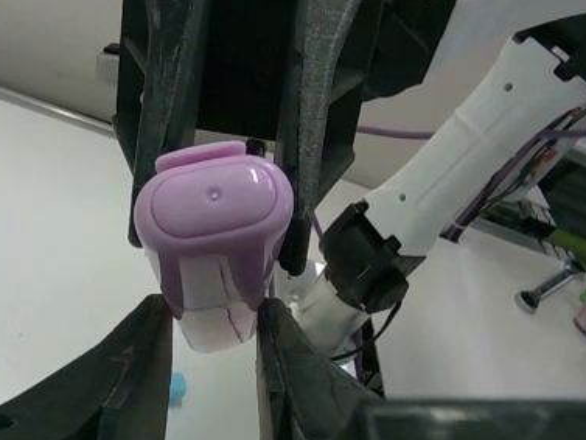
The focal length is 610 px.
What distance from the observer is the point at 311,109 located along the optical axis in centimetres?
11.8

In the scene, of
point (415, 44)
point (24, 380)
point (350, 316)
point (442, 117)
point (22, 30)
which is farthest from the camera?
point (442, 117)

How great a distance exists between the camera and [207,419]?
0.517 m

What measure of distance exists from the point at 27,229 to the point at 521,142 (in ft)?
1.466

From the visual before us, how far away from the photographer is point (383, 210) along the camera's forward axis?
538 mm

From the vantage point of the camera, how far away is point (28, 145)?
0.654 metres

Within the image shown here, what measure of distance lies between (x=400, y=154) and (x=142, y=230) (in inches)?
32.79

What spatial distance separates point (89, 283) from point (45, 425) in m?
0.517

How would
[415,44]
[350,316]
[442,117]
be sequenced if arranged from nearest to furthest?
[415,44], [350,316], [442,117]

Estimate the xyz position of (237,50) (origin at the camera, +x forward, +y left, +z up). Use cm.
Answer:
(17.3, 1.6, 4.8)

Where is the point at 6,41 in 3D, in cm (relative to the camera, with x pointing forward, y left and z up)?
(70.8, 34.5, 21.6)

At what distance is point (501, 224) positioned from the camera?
1096 millimetres

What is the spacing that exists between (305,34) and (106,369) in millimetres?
75

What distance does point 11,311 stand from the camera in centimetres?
49.6

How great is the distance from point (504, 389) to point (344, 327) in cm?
26.1

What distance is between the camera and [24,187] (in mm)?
604

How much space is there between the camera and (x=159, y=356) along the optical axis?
11.9 centimetres

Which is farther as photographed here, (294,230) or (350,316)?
(350,316)

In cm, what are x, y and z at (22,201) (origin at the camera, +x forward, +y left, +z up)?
(59.1, 27.3, 1.9)

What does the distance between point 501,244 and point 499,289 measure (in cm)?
13.0

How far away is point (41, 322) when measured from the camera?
0.503m

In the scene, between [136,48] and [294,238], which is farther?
[136,48]

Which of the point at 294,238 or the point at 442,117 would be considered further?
the point at 442,117
